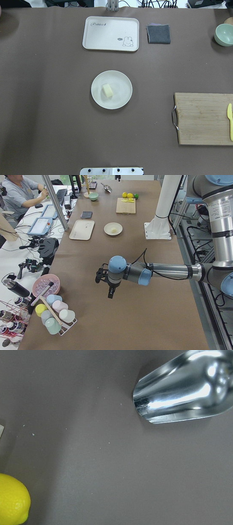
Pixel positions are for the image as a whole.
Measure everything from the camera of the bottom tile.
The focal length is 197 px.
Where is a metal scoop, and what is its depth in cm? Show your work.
Position in the image: (186, 394)
Edges: (180, 354), (188, 420)
Size in the image = sqrt((188 - 180)^2 + (420 - 354)^2) = 66 px
Physical size: about 9.2 cm
Depth = focal length * physical size / size in the image = 197 * 9.2 / 66 = 27.5 cm
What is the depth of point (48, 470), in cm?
31.2
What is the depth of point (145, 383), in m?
0.284
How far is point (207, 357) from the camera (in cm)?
26.7
